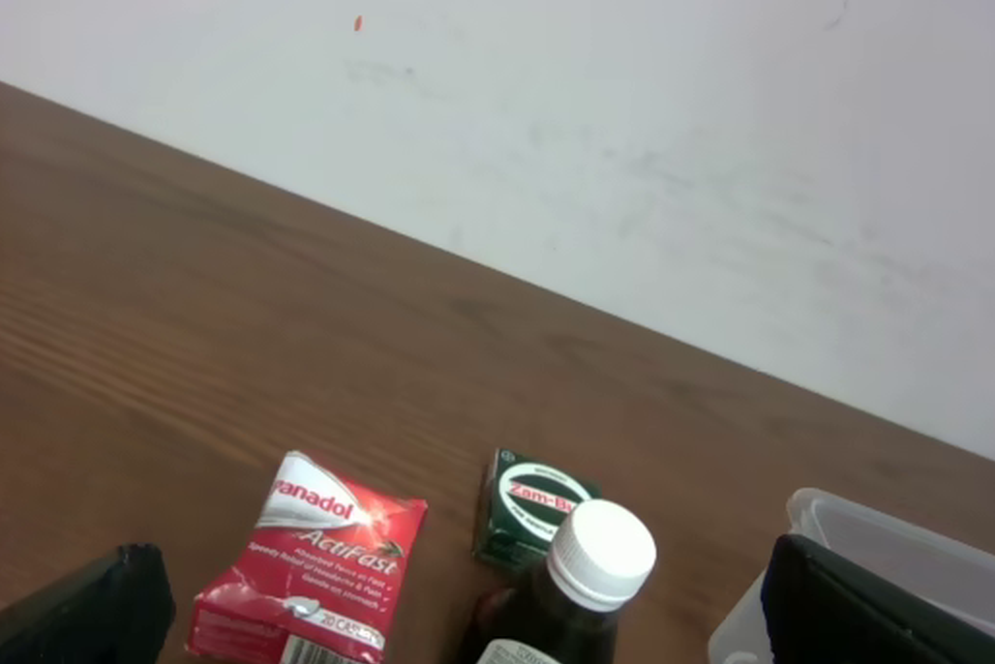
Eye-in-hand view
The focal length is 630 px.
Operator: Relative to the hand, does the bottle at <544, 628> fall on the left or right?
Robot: right
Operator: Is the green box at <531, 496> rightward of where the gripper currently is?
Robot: yes
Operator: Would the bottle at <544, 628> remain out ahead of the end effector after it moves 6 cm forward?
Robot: yes
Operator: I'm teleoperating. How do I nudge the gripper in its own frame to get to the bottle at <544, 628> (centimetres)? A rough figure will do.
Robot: right by 3, then down by 10, then forward by 7
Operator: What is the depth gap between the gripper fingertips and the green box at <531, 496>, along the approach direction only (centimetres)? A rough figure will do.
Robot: 19
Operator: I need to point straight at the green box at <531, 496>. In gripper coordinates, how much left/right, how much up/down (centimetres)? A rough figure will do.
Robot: right by 4, then down by 14
